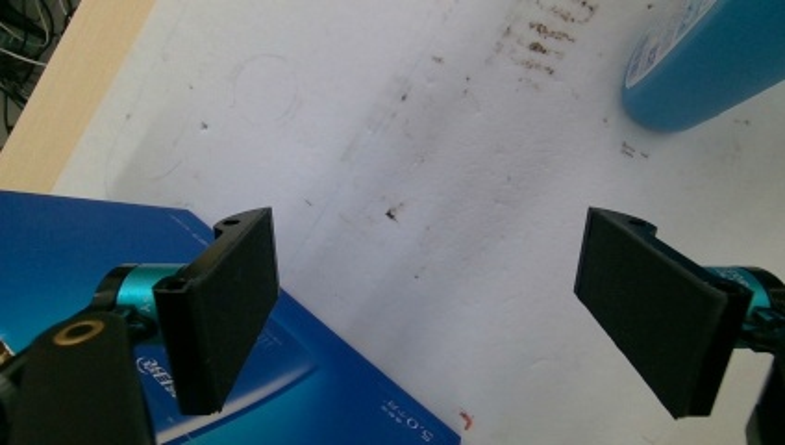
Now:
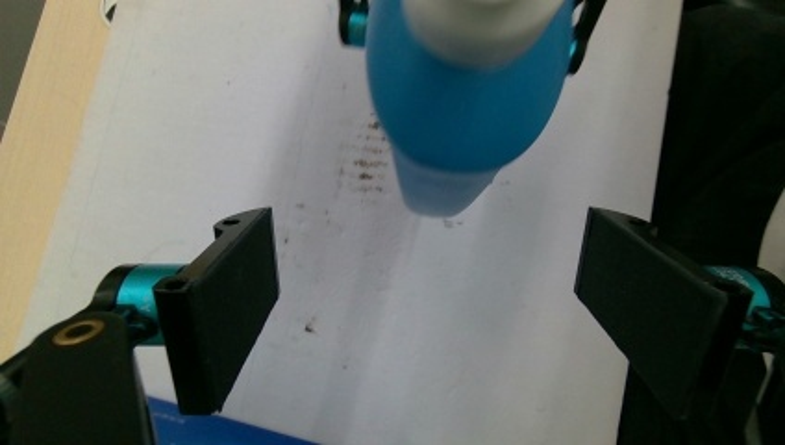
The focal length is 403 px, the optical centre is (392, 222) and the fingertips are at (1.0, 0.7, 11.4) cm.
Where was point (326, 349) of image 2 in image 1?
[402, 246]
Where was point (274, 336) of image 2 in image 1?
[347, 207]
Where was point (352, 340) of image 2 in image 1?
[438, 248]
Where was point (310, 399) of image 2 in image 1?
[360, 294]
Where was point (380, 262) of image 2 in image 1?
[513, 167]
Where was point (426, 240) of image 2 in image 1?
[587, 161]
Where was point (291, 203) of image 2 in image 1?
[427, 52]
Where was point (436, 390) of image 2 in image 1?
[518, 351]
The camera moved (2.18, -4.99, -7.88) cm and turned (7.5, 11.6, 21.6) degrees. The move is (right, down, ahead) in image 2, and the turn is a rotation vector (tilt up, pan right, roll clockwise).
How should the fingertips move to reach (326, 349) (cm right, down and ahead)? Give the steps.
In image 1: (402, 246)
Lens distortion: small
Corrected for the turn = (402, 246) rotated by (-7.5, -11.6, -21.6) degrees = (340, 309)
Parallax in y = 309 - 349 = -40 px
Pixels from centre = 309 - 222 = 87 px
Depth = (focal length × move down - pixels from centre × move ahead) / parallax = (403 × (-4.99) - 87 × (-7.88)) / (-40) = (-2010.97 - (-685.56)) / (-40) = -1325.41 / (-40) = 33.1 cm
Right of the camera = (x - centre x) × depth / focal length = (326 - 392) × 33.1 / 403 = -5.4 cm
Down from the camera = (y - centre y) × depth / focal length = (349 - 222) × 33.1 / 403 = 10.4 cm
Offset = (right, down, depth) - fingertips = (-5.4, 10.4, 33.1) - (1.0, 0.7, 11.4) = (-6.4, 9.7, 21.7) cm
Between the fingers? no
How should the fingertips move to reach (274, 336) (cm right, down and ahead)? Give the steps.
In image 1: (347, 207)
Lens distortion: small
Corrected for the turn = (347, 207) rotated by (-7.5, -11.6, -21.6) degrees = (270, 294)
Parallax in y = 294 - 336 = -42 px
Pixels from centre = 294 - 222 = 72 px
Depth = (focal length × move down - pixels from centre × move ahead) / parallax = (403 × (-4.99) - 72 × (-7.88)) / (-42) = (-2010.97 - (-567.36)) / (-42) = -1443.61 / (-42) = 34.4 cm
Right of the camera = (x - centre x) × depth / focal length = (274 - 392) × 34.4 / 403 = -10.1 cm
Down from the camera = (y - centre y) × depth / focal length = (336 - 222) × 34.4 / 403 = 9.7 cm
Offset = (right, down, depth) - fingertips = (-10.1, 9.7, 34.4) - (1.0, 0.7, 11.4) = (-11.1, 9.0, 23.0) cm
Between the fingers? no
